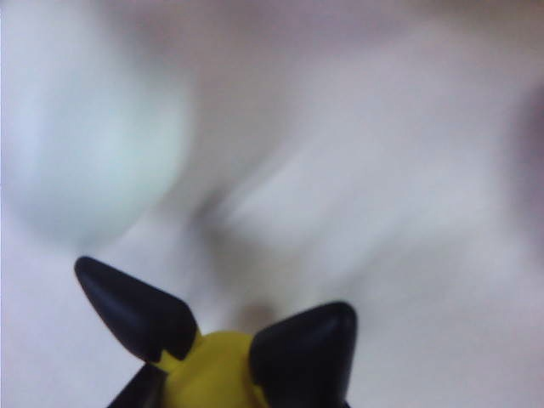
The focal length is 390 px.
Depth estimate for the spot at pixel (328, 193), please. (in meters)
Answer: About 0.115 m.
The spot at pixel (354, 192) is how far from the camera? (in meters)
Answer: It's about 0.115 m away.
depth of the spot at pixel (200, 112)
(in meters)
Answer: It's roughly 0.110 m from the lens.
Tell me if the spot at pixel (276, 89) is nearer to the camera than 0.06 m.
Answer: nope
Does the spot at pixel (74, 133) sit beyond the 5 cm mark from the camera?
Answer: yep
